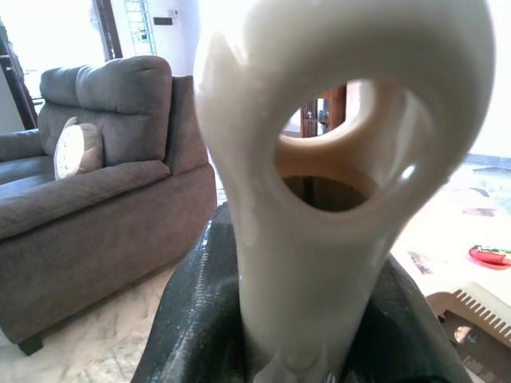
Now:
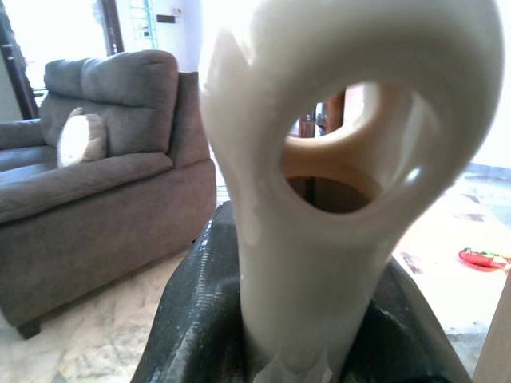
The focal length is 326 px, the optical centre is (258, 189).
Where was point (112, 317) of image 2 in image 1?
[115, 330]
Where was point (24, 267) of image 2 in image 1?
[21, 284]
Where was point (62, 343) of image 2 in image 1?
[64, 358]
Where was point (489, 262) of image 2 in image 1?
[501, 259]
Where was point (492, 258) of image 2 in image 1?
[504, 256]
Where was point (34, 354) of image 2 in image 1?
[36, 371]
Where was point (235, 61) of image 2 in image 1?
moved
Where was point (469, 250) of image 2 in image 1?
[479, 247]
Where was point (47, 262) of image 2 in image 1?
[45, 278]
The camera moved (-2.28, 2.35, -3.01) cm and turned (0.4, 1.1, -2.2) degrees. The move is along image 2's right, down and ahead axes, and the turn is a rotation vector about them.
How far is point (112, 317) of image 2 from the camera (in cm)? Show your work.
Same point in image 1: (115, 330)
Lens distortion: small
Corrected for the turn = (115, 330) rotated by (-0.4, -1.1, 2.2) degrees = (102, 328)
Disparity in y = 328 - 317 = 11 px
Pixels from centre = 328 - 189 = 139 px
Depth = (focal length · move down - pixels from centre · move ahead) / disparity = (326 · 2.35 - 139 · (-3.01)) / 11 = (766.1 - (-418.39)) / 11 = 1184.49 / 11 = 107.7 cm
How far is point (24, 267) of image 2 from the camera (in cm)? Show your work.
Same point in image 1: (21, 284)
Lens distortion: small
Corrected for the turn = (21, 284) rotated by (-0.4, -1.1, 2.2) degrees = (7, 278)
Disparity in x = 7 - 24 = -17 px
Pixels from centre = 7 - 258 = -251 px
Depth = (focal length · move right - pixels from centre · move ahead) / disparity = (326 · (-2.28) - (-251) · (-3.01)) / (-17) = (-743.28 - 755.51) / (-17) = -1498.79 / (-17) = 88.2 cm
